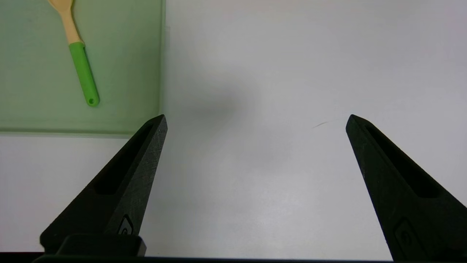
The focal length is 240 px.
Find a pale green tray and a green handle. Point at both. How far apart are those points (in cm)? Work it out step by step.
Pale green tray: at (44, 107), depth ≈ 28.8 cm
Green handle: at (77, 46), depth ≈ 27.8 cm
Difference in the image plane ≈ 8.4 cm
Depth difference = 28.8 − 27.8 = 1.0 cm
Total distance = √(difference in the image plane² + depth difference²) = √(8.4² + 1.0²) = 8.5 cm
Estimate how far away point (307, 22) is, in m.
0.305
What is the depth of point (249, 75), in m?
0.300
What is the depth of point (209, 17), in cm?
30.0
